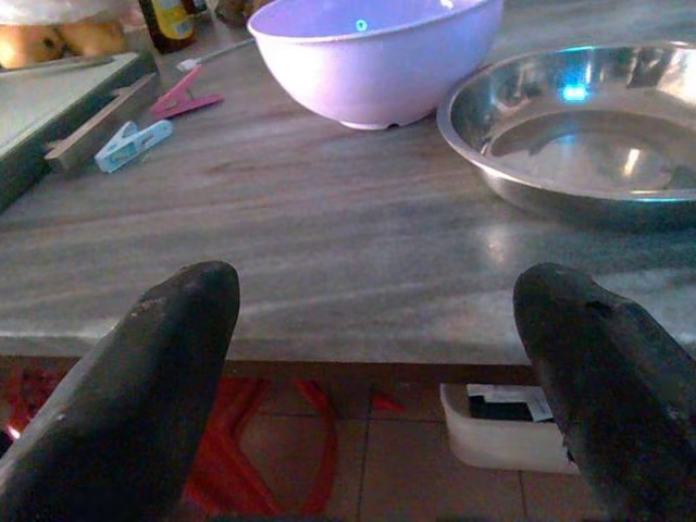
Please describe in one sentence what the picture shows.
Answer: The picture shows a grey, streaked countertop holding a pale purple bowl, a shiny metal basin and two clothespins, with two dark gripper fingers in the foreground.
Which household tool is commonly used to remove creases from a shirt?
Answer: A clothes iron
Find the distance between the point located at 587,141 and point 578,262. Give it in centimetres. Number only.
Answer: 8.5
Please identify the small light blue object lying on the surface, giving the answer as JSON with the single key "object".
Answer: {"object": "clothespin"}
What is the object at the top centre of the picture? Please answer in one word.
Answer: Bowl
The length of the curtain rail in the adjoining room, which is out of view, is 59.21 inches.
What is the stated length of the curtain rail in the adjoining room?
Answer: 59.21 inches
